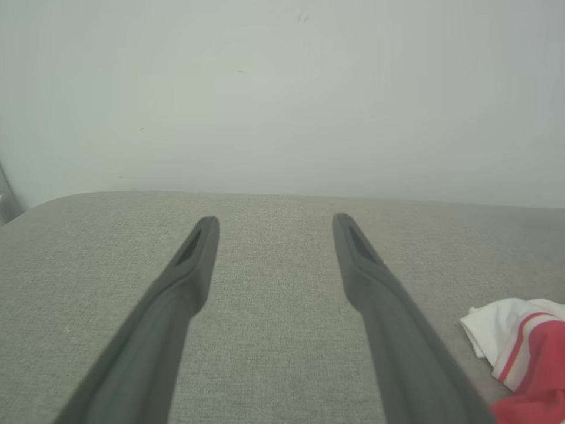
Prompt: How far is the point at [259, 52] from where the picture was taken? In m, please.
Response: 0.503 m

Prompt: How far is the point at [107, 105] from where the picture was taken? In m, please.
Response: 0.553 m

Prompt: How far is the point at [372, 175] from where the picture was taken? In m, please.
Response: 0.623 m

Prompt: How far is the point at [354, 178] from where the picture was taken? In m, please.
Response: 0.626 m

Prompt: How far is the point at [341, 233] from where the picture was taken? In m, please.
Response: 0.096 m

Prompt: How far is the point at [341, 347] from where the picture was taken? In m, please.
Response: 0.223 m

